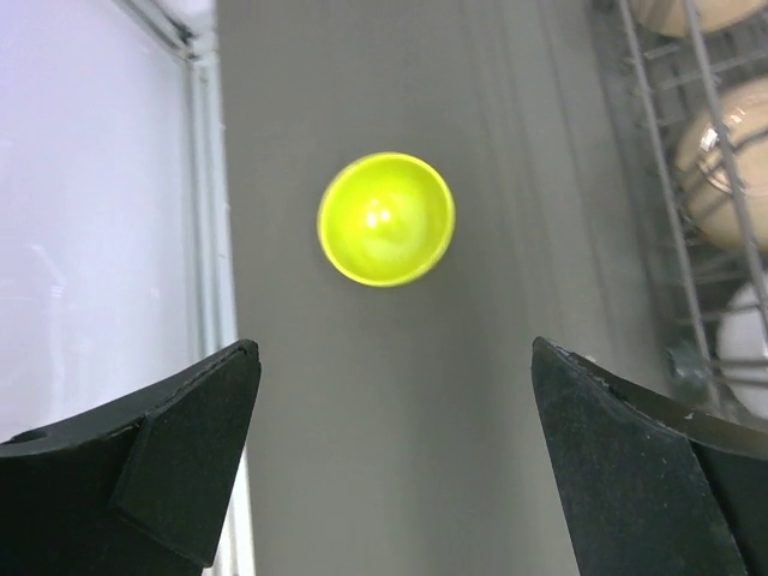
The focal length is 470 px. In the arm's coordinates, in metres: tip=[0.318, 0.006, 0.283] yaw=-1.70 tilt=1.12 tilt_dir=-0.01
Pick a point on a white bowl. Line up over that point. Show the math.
White bowl: pixel (739, 333)
Where the gripper would land: (471, 381)
Offset right in the picture ≈ 0.170 m
Offset up in the picture ≈ 0.022 m
Picture right, in the arm's axes = (cos(yaw), sin(yaw)) = (cos(-1.70), sin(-1.70)) = (-0.129, -0.992)
Picture up, in the arm's axes = (-sin(yaw), cos(yaw)) = (0.992, -0.129)
Move = offset right × picture right + offset up × picture up = 0.170 × (-0.129, -0.992) + 0.022 × (0.992, -0.129) = (0.000, -0.171) m
Target = tip + move = (0.318, 0.006) + (0.000, -0.171) = (0.318, -0.165) m
Length of the move = √(0.000² + (-0.171)²) = 0.171 m
Lined up to begin with (within 0.02 m)? 0.171 ≥ 0.02, so no
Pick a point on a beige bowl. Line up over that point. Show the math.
Beige bowl: pixel (663, 23)
Where the gripper would land: (471, 381)
Offset right in the picture ≈ 0.161 m
Offset up in the picture ≈ 0.258 m
Picture right, in the arm's axes = (cos(yaw), sin(yaw)) = (cos(-1.70), sin(-1.70)) = (-0.129, -0.992)
Picture up, in the arm's axes = (-sin(yaw), cos(yaw)) = (0.992, -0.129)
Move = offset right × picture right + offset up × picture up = 0.161 × (-0.129, -0.992) + 0.258 × (0.992, -0.129) = (0.235, -0.193) m
Target = tip + move = (0.318, 0.006) + (0.235, -0.193) = (0.553, -0.187) m
Length of the move = √(0.235² + (-0.193)²) = 0.304 m
Lined up to begin with (within 0.02 m)? 0.304 ≥ 0.02, so no
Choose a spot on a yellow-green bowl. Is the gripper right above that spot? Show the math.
Yellow-green bowl: pixel (388, 213)
Where the gripper would land: (471, 381)
Offset right in the picture ≈ -0.063 m
Offset up in the picture ≈ 0.145 m
Picture right, in the arm's axes = (cos(yaw), sin(yaw)) = (cos(-1.70), sin(-1.70)) = (-0.129, -0.992)
Picture up, in the arm's axes = (-sin(yaw), cos(yaw)) = (0.992, -0.129)
Move = offset right × picture right + offset up × picture up = -0.063 × (-0.129, -0.992) + 0.145 × (0.992, -0.129) = (0.152, 0.044) m
Target = tip + move = (0.318, 0.006) + (0.152, 0.044) = (0.470, 0.050) m
Length of the move = √(0.152² + 0.044²) = 0.158 m
Lined up (within 0.02 m)? 0.158 ≥ 0.02, so no
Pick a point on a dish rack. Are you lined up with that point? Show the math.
Dish rack: pixel (660, 81)
Where the gripper would land: (471, 381)
Offset right in the picture ≈ 0.173 m
Offset up in the picture ≈ 0.247 m
Picture right, in the arm's axes = (cos(yaw), sin(yaw)) = (cos(-1.70), sin(-1.70)) = (-0.129, -0.992)
Picture up, in the arm's axes = (-sin(yaw), cos(yaw)) = (0.992, -0.129)
Move = offset right × picture right + offset up × picture up = 0.173 × (-0.129, -0.992) + 0.247 × (0.992, -0.129) = (0.223, -0.203) m
Target = tip + move = (0.318, 0.006) + (0.223, -0.203) = (0.541, -0.197) m
Length of the move = √(0.223² + (-0.203)²) = 0.302 m
Lined up (within 0.02 m)? 0.302 ≥ 0.02, so no
